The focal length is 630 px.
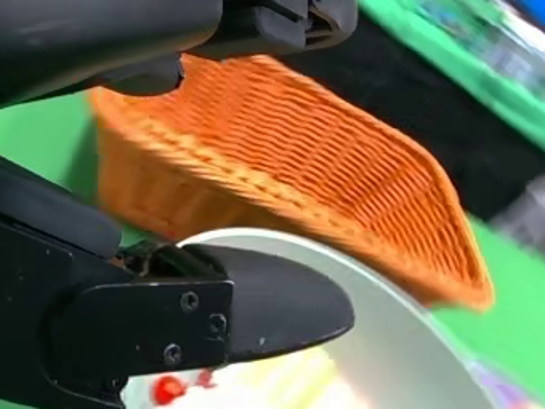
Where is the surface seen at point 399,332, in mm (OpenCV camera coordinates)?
(67, 68, 336)

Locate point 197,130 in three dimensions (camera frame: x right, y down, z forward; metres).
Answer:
(-0.061, -0.059, 0.508)

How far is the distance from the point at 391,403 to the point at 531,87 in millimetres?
890

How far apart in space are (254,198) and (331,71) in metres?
0.667

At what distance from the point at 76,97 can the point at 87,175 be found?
8.8 cm

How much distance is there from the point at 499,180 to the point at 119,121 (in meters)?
0.876

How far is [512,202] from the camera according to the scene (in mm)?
1099

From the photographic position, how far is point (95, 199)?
404 mm

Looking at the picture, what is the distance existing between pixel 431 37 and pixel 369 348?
28.41 inches

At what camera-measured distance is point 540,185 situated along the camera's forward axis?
1.083 meters

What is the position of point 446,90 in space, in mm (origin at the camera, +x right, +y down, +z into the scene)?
(269, -177, 997)

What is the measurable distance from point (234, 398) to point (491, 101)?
0.854 meters

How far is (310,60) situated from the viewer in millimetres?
966

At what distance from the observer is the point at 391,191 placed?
21.28 inches

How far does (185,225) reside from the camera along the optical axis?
0.397m

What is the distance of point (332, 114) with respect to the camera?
0.520 meters

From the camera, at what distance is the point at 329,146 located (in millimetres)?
529

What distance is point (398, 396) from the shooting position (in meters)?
0.340
